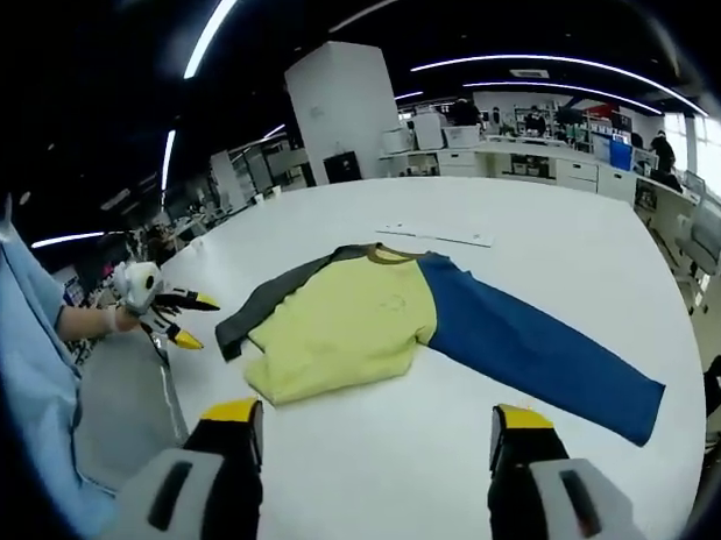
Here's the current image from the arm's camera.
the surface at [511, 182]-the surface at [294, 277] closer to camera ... The surface at [294, 277].
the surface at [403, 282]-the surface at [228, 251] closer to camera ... The surface at [403, 282].
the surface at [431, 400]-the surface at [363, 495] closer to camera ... The surface at [363, 495].
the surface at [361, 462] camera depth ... 0.169 meters.
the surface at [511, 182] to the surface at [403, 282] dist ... 0.752 meters.
